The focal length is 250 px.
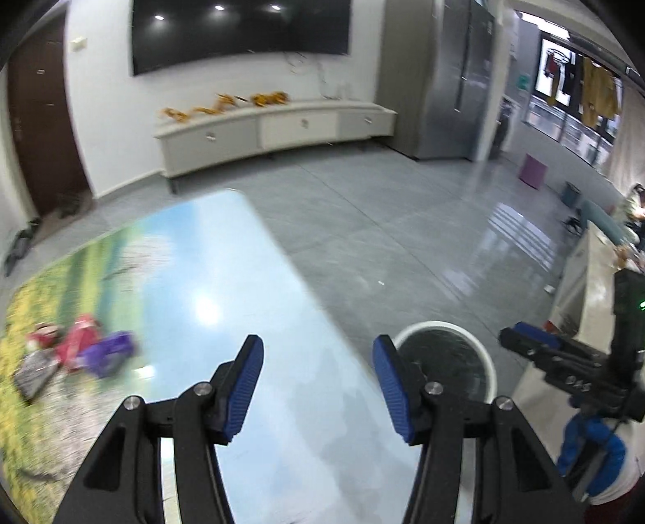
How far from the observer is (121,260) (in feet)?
0.953

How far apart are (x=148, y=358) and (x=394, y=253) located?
0.999 m

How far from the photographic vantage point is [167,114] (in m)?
1.129

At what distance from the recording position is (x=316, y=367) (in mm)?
212

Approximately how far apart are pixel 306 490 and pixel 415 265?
0.981m

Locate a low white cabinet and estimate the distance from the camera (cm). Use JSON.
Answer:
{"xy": [272, 128], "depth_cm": 144.8}

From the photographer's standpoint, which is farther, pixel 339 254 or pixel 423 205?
pixel 423 205

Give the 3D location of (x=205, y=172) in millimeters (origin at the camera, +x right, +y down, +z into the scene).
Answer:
(-797, -622, 1535)

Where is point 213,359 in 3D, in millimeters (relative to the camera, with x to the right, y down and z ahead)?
(-102, 91, 208)

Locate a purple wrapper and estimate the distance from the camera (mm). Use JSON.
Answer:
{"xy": [110, 352], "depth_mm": 175}

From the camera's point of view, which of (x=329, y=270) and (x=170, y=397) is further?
(x=329, y=270)

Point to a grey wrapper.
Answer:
(34, 373)

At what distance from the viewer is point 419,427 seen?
6.0 cm

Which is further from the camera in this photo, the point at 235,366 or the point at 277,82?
the point at 277,82

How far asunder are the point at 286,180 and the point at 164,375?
1.429 metres

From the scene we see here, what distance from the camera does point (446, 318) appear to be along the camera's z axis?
825mm

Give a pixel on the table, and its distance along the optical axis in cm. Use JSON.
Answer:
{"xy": [223, 284], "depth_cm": 27.3}

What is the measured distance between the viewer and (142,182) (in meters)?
1.389

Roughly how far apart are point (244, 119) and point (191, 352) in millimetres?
1491

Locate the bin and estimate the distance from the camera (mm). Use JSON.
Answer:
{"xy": [445, 358], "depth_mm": 502}

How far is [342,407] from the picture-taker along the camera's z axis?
186 millimetres

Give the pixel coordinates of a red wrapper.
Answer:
[75,340]

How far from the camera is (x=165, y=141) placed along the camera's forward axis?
1.104m
